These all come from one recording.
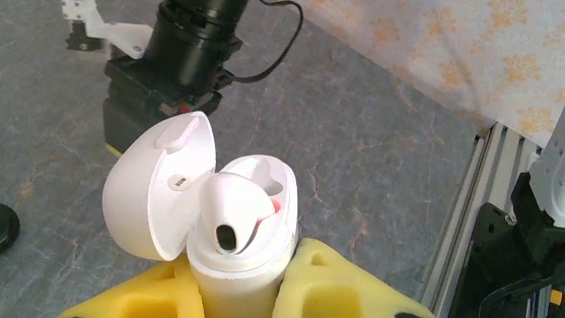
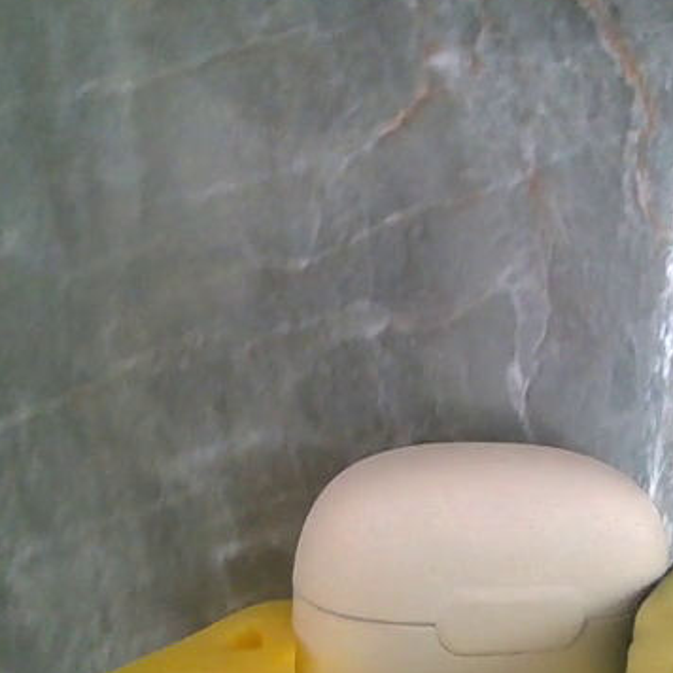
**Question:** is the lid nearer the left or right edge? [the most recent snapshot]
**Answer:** Right.

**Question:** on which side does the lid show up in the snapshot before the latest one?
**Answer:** Left.

